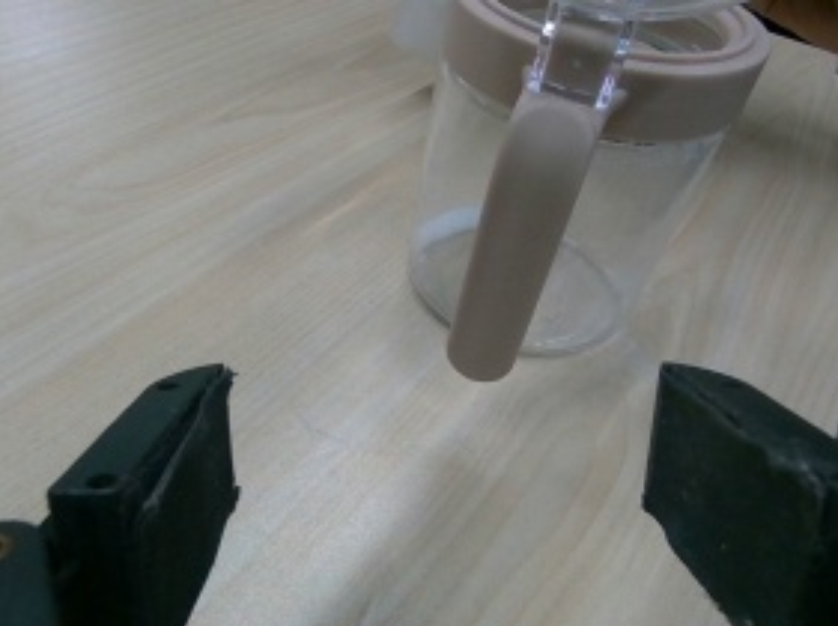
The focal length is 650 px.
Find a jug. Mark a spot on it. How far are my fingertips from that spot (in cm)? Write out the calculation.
Where the fingertips would meet: at (446, 401), depth ≈ 11.4 cm
Jug: at (594, 87), depth ≈ 12.9 cm
Ahead = object depth - fingertip depth = 12.9 - 11.4 = 1.5 cm
Right of the fingertips ≈ 3.1 cm
Down from the fingertips ≈ -6.1 cm
Total distance = sqrt(ahead^2 + right^2 + down^2) = sqrt(1.5^2 + 3.1^2 + (-6.1)^2) = 7.0 cm
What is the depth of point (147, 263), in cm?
21.5
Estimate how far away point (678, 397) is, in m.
0.092
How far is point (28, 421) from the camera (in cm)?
16.9
